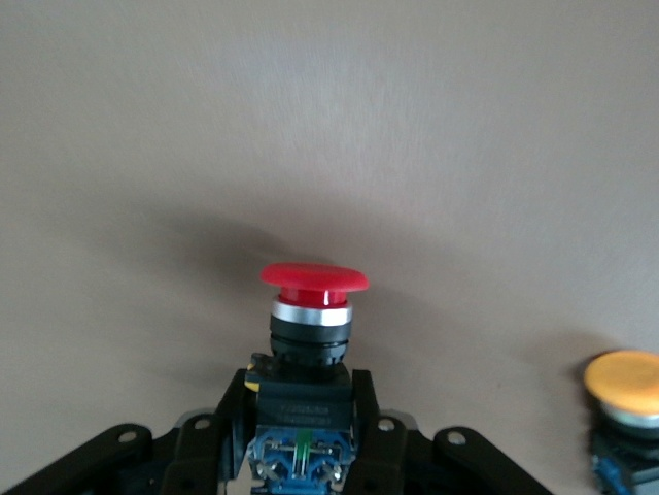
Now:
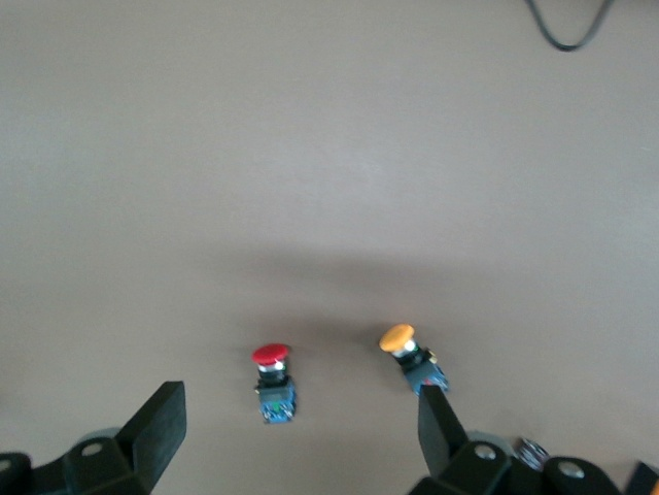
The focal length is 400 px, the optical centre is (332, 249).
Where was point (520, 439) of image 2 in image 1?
out of view
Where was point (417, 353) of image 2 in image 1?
out of view
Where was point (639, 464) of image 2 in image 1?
out of view
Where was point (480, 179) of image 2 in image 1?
out of view
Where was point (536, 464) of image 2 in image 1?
on the gripper
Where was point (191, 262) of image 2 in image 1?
[206, 44]
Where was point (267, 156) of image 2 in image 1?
out of view
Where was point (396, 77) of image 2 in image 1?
out of view
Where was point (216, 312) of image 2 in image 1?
[230, 197]
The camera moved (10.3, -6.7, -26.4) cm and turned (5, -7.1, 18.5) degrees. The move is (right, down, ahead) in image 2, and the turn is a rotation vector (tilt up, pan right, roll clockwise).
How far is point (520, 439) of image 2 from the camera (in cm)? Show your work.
In image 1: out of view, so can't triangulate
Depth by eye ≈ 44.1 cm
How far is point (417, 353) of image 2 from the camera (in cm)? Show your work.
In image 1: out of view, so can't triangulate
Depth by eye ≈ 41.3 cm
